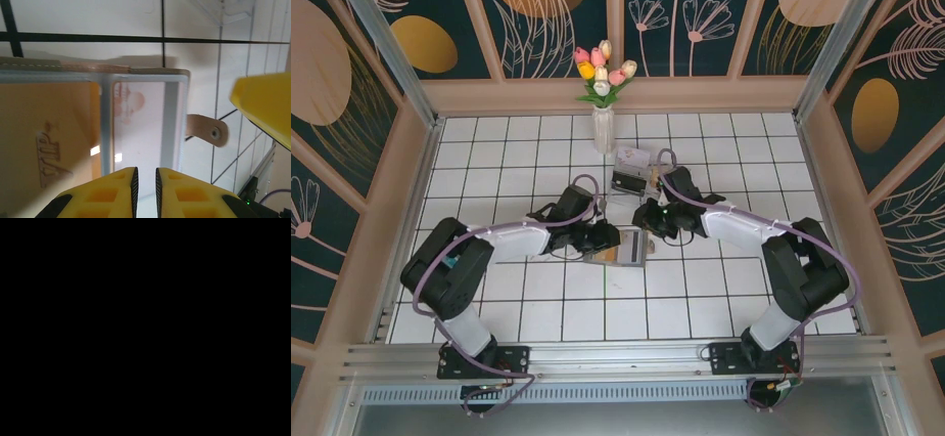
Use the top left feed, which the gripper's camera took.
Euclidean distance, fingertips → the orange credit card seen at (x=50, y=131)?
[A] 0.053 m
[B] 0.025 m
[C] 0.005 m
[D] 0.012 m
[A]
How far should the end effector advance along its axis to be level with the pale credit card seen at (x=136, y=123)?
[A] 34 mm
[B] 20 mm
[A]
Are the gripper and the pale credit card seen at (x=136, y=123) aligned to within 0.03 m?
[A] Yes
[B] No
[A]
